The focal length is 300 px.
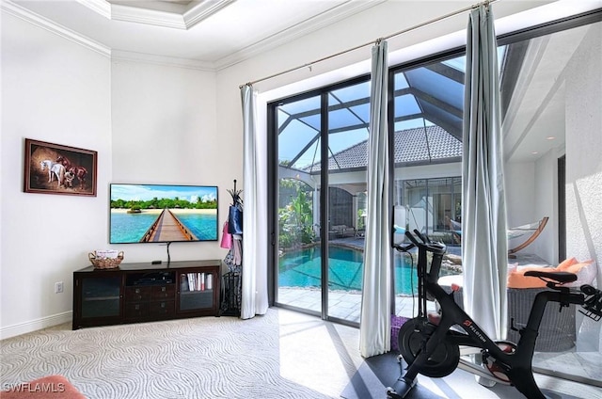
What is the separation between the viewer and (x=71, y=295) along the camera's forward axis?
3561 millimetres

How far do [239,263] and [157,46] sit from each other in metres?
2.95

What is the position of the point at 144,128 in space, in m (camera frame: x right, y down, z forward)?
(-2.09, -0.95, 4.02)

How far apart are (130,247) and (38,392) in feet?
9.50

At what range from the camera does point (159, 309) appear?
3475 millimetres

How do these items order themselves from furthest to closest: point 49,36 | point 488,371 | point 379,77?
point 49,36, point 379,77, point 488,371

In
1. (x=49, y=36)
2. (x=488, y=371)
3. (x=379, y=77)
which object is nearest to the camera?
(x=488, y=371)

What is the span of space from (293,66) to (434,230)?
237 centimetres

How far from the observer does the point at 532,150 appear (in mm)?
2438

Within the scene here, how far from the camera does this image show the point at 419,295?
2.28 meters

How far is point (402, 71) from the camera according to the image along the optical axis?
117 inches

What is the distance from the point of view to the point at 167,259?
401 cm

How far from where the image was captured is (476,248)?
2.22m

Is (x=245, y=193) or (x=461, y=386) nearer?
(x=461, y=386)

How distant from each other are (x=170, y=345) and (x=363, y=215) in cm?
230

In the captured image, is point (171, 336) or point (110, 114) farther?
point (110, 114)

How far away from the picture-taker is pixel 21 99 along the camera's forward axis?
313 cm

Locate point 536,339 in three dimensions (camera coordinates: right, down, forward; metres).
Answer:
(1.65, 0.98, 2.11)

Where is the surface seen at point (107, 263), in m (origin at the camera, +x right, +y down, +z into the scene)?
(-2.21, 0.74, 3.44)

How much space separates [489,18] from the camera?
2193mm

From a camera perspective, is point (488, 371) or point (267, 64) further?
point (267, 64)

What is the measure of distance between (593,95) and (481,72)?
2.61 ft

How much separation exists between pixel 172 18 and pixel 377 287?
3613mm
